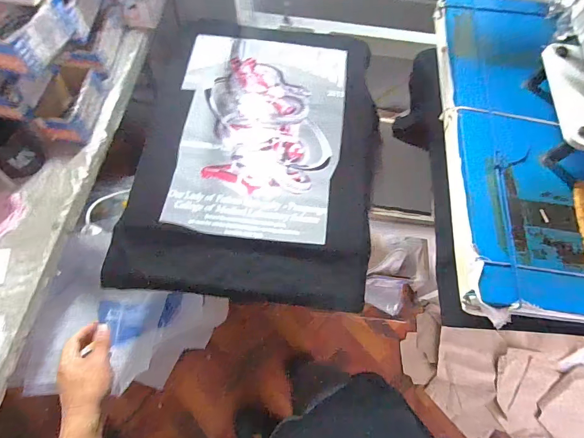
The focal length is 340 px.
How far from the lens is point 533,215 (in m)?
0.49

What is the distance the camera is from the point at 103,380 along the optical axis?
1.498 feet

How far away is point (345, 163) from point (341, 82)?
8.30 inches

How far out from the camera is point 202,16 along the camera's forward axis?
106.3 cm

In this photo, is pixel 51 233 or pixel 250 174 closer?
pixel 250 174

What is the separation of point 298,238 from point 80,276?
2.012ft

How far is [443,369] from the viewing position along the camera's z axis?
1369 mm

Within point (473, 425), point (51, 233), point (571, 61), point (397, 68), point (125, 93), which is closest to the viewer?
point (571, 61)

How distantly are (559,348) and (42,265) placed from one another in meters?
1.75

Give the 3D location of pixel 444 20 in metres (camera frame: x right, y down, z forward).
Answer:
(0.305, -0.398, 0.671)

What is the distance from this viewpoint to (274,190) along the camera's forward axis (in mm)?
611

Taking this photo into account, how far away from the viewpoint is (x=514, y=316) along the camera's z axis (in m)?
0.43

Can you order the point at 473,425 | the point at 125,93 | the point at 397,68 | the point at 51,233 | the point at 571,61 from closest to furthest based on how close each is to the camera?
1. the point at 571,61
2. the point at 51,233
3. the point at 125,93
4. the point at 397,68
5. the point at 473,425

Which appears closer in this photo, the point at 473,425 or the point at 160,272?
the point at 160,272

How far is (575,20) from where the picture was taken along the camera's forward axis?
48.1cm

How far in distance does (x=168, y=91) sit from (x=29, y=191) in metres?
0.49

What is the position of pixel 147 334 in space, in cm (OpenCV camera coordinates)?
(-34.2, 27.4, 79.4)

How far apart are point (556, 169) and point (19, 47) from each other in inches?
35.89

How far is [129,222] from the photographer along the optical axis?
0.57 meters

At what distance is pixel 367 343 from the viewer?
1.45m

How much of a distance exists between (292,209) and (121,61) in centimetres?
68.3

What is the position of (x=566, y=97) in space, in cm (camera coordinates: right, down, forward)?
(40.4, -17.8, 49.2)

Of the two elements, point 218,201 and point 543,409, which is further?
point 543,409
